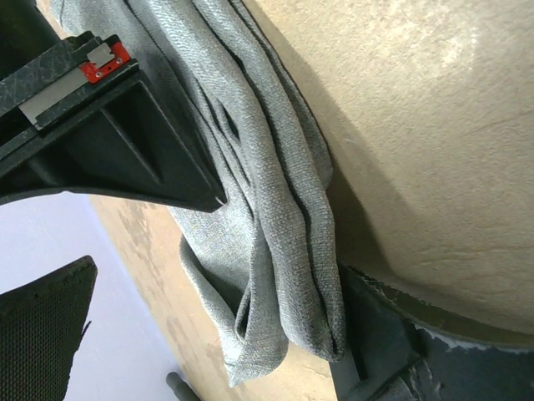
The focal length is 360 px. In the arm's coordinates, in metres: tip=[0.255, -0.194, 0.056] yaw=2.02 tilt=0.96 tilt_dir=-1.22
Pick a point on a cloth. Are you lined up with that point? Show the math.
Cloth: pixel (257, 246)
Spot straight below the gripper: (291, 219)
Offset right in the picture ≈ 0.014 m (measured parallel to the ground, though from here the point appears left of the landing spot)
Offset up in the picture ≈ 0.015 m (measured parallel to the ground, though from here the point appears below the landing spot)
Picture right, in the arm's axes = (cos(yaw), sin(yaw)) = (cos(2.02), sin(2.02)) = (-0.434, 0.901)
Picture up, in the arm's axes = (-sin(yaw), cos(yaw)) = (-0.901, -0.434)
Move = offset right * picture right + offset up * picture up = 0.014 * (-0.434, 0.901) + 0.015 * (-0.901, -0.434) = (-0.020, 0.006) m
Target = tip + move = (0.255, -0.194) + (-0.020, 0.006) = (0.235, -0.188) m
Distance to move = sqrt((-0.020)^2 + 0.006^2) = 0.021 m
Lined up (within 0.02 m)? 0.021 >= 0.02, so no
